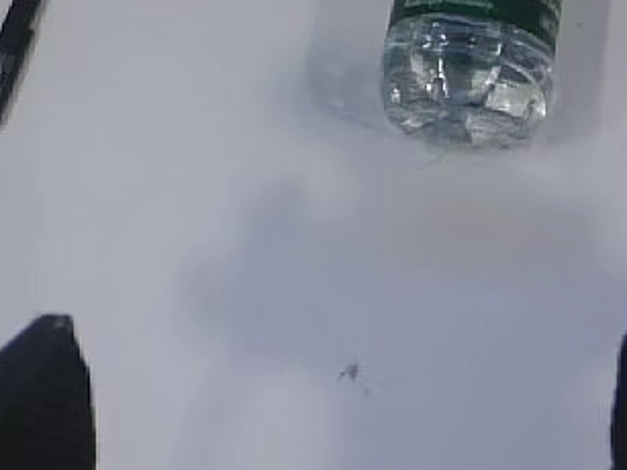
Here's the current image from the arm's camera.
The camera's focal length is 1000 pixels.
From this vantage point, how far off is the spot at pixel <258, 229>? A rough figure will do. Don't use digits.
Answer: thirty-nine centimetres
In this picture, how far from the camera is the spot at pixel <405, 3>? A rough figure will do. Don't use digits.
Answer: thirty-four centimetres
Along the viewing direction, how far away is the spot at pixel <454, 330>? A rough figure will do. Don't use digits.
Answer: thirty-six centimetres
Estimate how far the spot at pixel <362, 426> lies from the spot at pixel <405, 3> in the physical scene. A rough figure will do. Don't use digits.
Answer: fifteen centimetres
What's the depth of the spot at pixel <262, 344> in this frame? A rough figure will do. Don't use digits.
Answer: thirty-eight centimetres
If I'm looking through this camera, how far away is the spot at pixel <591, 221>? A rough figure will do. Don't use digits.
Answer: thirty-six centimetres
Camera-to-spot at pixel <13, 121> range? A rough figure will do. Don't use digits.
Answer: forty-three centimetres
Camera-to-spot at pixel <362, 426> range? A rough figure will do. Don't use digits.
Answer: thirty-six centimetres
